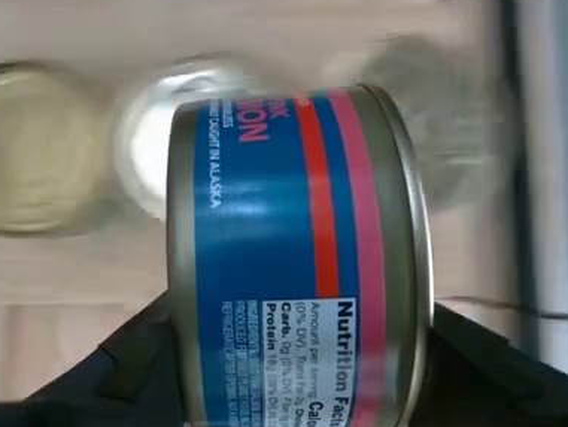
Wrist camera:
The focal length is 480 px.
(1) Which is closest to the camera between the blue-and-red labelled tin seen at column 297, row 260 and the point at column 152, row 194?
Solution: the blue-and-red labelled tin seen at column 297, row 260
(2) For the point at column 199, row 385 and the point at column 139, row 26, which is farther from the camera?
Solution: the point at column 139, row 26
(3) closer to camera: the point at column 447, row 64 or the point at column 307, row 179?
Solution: the point at column 307, row 179
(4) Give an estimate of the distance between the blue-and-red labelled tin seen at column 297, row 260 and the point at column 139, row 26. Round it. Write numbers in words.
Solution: eleven inches
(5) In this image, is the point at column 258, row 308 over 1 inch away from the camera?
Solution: yes
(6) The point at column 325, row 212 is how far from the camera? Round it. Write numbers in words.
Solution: three inches
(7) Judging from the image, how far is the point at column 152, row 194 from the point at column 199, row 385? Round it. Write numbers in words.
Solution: six inches
